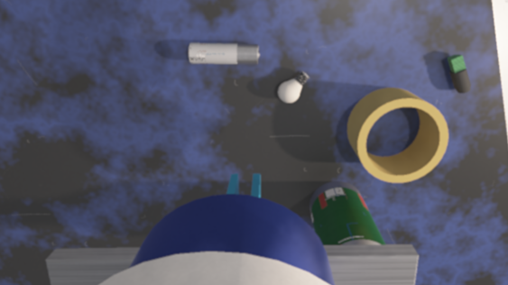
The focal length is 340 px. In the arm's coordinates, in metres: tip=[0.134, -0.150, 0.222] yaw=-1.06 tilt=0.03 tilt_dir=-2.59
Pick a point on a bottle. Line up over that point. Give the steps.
Bottle: at (353, 227)
Where the gripper would land: (258, 80)
Error right in the picture ≈ 0.092 m
Error up in the picture ≈ -0.125 m
Picture right, in the arm's axes = (cos(yaw), sin(yaw)) = (cos(-1.06), sin(-1.06)) = (0.489, -0.872)
Picture up, in the arm's axes = (-sin(yaw), cos(yaw)) = (0.872, 0.489)
Move = error right × picture right + error up × picture up = 0.092 × (0.489, -0.872) + (-0.125) × (0.872, 0.489) = (-0.064, -0.141) m
New position = tip + move = (0.134, -0.150) + (-0.064, -0.141) = (0.070, -0.291) m
Distance to move = √((-0.064)² + (-0.141)²) = 0.155 m
Already lined up (within 0.02 m)? 0.155 ≥ 0.02, so no
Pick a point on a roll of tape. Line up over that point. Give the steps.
Roll of tape: at (415, 152)
Where the gripper would land: (258, 80)
Error right in the picture ≈ 0.177 m
Error up in the picture ≈ -0.080 m
Picture right, in the arm's axes = (cos(yaw), sin(yaw)) = (cos(-1.06), sin(-1.06)) = (0.489, -0.872)
Picture up, in the arm's axes = (-sin(yaw), cos(yaw)) = (0.872, 0.489)
Move = error right × picture right + error up × picture up = 0.177 × (0.489, -0.872) + (-0.080) × (0.872, 0.489) = (0.017, -0.193) m
New position = tip + move = (0.134, -0.150) + (0.017, -0.193) = (0.151, -0.343) m
Distance to move = √(0.017² + (-0.193)²) = 0.194 m
Already lined up (within 0.02 m)? 0.194 ≥ 0.02, so no
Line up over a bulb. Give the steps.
Bulb: at (292, 88)
Where the gripper would land: (258, 80)
Error right in the picture ≈ 0.037 m
Error up in the picture ≈ -0.004 m
Picture right, in the arm's axes = (cos(yaw), sin(yaw)) = (cos(-1.06), sin(-1.06)) = (0.489, -0.872)
Picture up, in the arm's axes = (-sin(yaw), cos(yaw)) = (0.872, 0.489)
Move = error right × picture right + error up × picture up = 0.037 × (0.489, -0.872) + (-0.004) × (0.872, 0.489) = (0.015, -0.034) m
New position = tip + move = (0.134, -0.150) + (0.015, -0.034) = (0.149, -0.184) m
Distance to move = √(0.015² + (-0.034)²) = 0.037 m
Already lined up (within 0.02 m)? 0.037 ≥ 0.02, so no
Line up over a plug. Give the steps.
Plug: at (459, 74)
Where the gripper would land: (258, 80)
Error right in the picture ≈ 0.213 m
Error up in the picture ≈ 0.010 m
Picture right, in the arm's axes = (cos(yaw), sin(yaw)) = (cos(-1.06), sin(-1.06)) = (0.489, -0.872)
Picture up, in the arm's axes = (-sin(yaw), cos(yaw)) = (0.872, 0.489)
Move = error right × picture right + error up × picture up = 0.213 × (0.489, -0.872) + 0.010 × (0.872, 0.489) = (0.113, -0.181) m
New position = tip + move = (0.134, -0.150) + (0.113, -0.181) = (0.247, -0.331) m
Distance to move = √(0.113² + (-0.181)²) = 0.213 m
Already lined up (within 0.02 m)? 0.213 ≥ 0.02, so no
